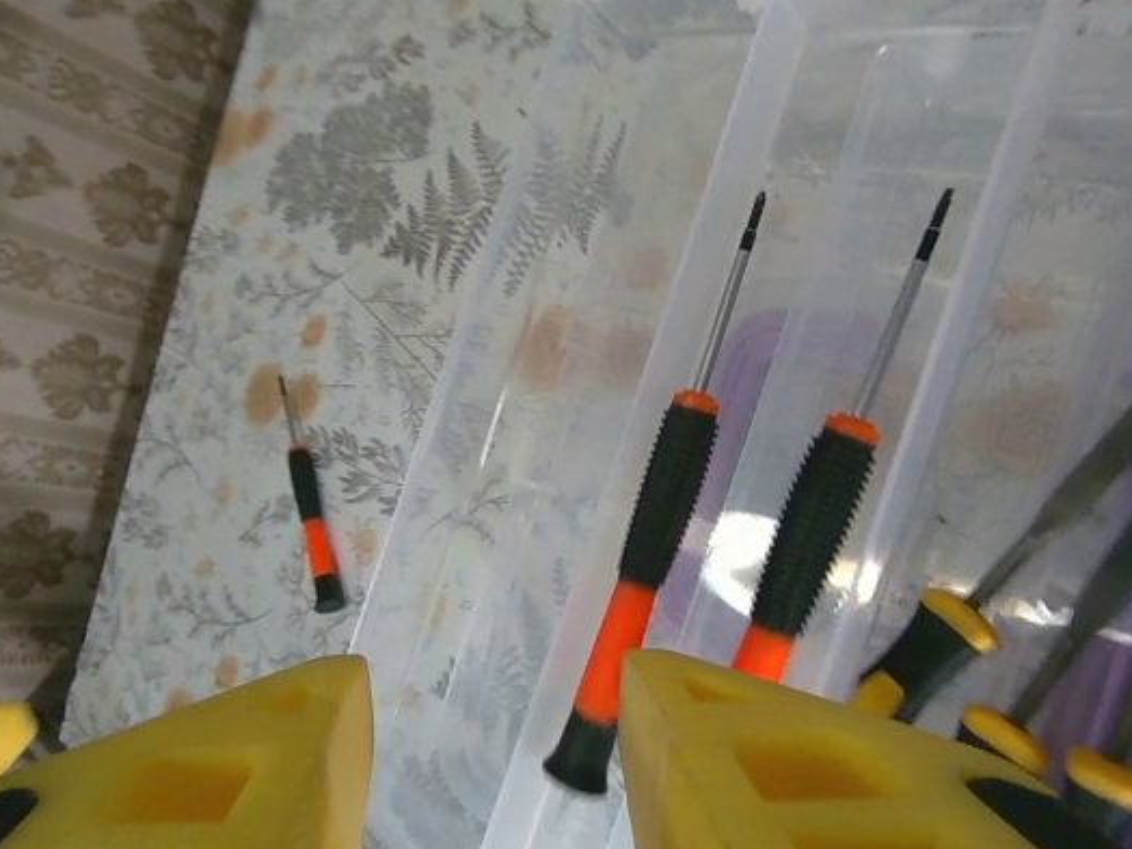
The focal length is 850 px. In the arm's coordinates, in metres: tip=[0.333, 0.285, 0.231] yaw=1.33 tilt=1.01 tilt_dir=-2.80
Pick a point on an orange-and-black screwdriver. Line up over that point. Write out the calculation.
Orange-and-black screwdriver: pixel (577, 763)
Where the gripper would land: (875, 678)
Error right in the picture ≈ -0.058 m
Error up in the picture ≈ -0.016 m
Picture right, in the arm's axes = (cos(yaw), sin(yaw)) = (cos(1.33), sin(1.33)) = (0.238, 0.971)
Picture up, in the arm's axes = (-sin(yaw), cos(yaw)) = (-0.971, 0.238)
Move = error right × picture right + error up × picture up = -0.058 × (0.238, 0.971) + (-0.016) × (-0.971, 0.238) = (0.002, -0.060) m
Goal = tip + move = (0.333, 0.285) + (0.002, -0.060) = (0.335, 0.225) m
Distance to move = √(0.002² + (-0.060)²) = 0.060 m
Lined up already (within 0.02 m)? 0.060 ≥ 0.02, so no
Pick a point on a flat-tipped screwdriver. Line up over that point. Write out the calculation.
Flat-tipped screwdriver: pixel (322, 567)
Where the gripper would land: (875, 678)
Error right in the picture ≈ -0.287 m
Error up in the picture ≈ 0.057 m
Picture right, in the arm's axes = (cos(yaw), sin(yaw)) = (cos(1.33), sin(1.33)) = (0.238, 0.971)
Picture up, in the arm's axes = (-sin(yaw), cos(yaw)) = (-0.971, 0.238)
Move = error right × picture right + error up × picture up = -0.287 × (0.238, 0.971) + 0.057 × (-0.971, 0.238) = (-0.124, -0.265) m
Goal = tip + move = (0.333, 0.285) + (-0.124, -0.265) = (0.209, 0.020) m
Distance to move = √((-0.124)² + (-0.265)²) = 0.293 m
Lined up already (within 0.02 m)? 0.293 ≥ 0.02, so no
